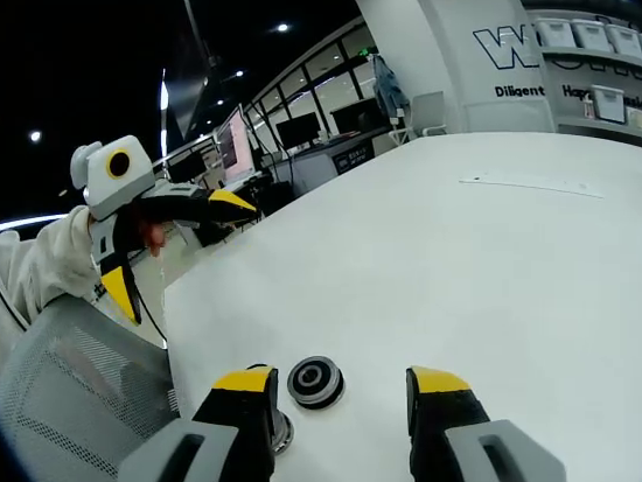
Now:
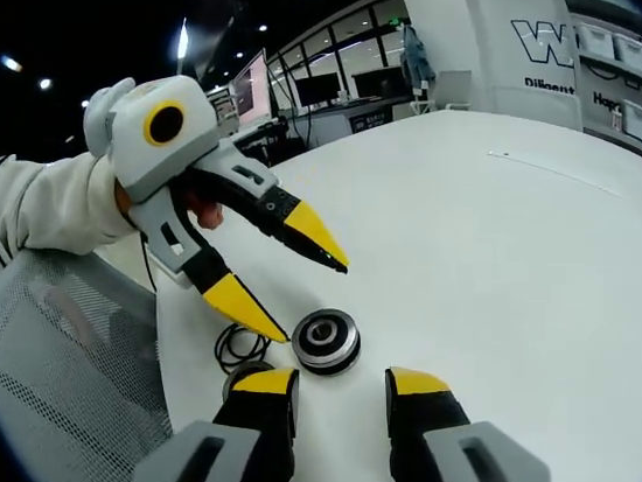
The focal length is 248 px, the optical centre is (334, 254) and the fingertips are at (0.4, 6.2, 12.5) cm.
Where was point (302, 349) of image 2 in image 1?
[295, 390]
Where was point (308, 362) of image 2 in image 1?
[300, 399]
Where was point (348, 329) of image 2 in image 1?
[331, 371]
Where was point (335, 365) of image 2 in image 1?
[322, 401]
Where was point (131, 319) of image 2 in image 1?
[142, 372]
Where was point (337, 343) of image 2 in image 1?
[323, 383]
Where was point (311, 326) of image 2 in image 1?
[301, 371]
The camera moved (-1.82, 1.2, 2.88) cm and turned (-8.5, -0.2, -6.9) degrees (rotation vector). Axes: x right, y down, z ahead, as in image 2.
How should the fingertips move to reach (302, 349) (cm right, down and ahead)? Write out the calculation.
In image 1: (295, 390)
Lens distortion: too large to triangulate
Depth by eye ≈ 14.0 cm
Right of the camera ≈ -1.9 cm
Down from the camera ≈ 5.7 cm
Offset = (right, down, depth) − fingertips = (-1.9, 5.7, 14.0) − (0.4, 6.2, 12.5) = (-2.3, -0.5, 1.5) cm
Would the fingertips close on that exact spot? maybe
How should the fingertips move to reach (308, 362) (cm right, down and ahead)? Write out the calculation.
In image 1: (300, 399)
Lens distortion: too large to triangulate
Depth by eye ≈ 13.3 cm
Right of the camera ≈ -1.5 cm
Down from the camera ≈ 6.2 cm
Offset = (right, down, depth) − fingertips = (-1.5, 6.2, 13.3) − (0.4, 6.2, 12.5) = (-1.9, 0.0, 0.8) cm
Would the fingertips close on that exact spot? maybe
